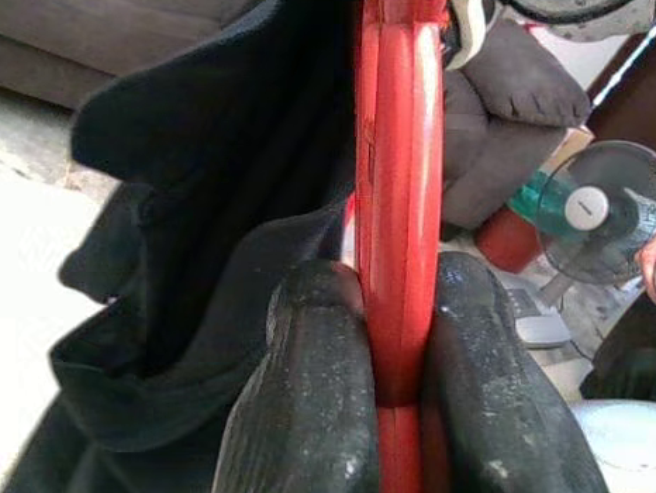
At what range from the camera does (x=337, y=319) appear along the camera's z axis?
0.234 ft

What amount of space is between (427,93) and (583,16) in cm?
25.0

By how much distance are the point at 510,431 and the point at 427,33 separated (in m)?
0.048

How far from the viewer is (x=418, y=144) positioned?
0.230 feet

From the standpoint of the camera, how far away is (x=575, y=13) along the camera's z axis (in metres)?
0.275

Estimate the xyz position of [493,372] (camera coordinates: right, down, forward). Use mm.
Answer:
(18, 14, 62)

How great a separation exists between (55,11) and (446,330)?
1186mm

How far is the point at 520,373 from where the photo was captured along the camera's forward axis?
0.063 m

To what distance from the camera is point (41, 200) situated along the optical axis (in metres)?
1.091

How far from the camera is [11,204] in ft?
3.461

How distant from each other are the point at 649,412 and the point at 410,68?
0.342 m

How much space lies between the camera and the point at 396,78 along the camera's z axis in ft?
0.234

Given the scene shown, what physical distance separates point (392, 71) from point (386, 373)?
3.8 centimetres

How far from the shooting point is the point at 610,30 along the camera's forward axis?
30.4 centimetres

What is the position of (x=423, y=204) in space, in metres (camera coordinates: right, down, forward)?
(0.012, -0.005, 0.069)

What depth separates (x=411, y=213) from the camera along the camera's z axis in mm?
69

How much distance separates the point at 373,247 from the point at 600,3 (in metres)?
0.264

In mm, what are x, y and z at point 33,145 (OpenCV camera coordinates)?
(-604, -206, 1177)
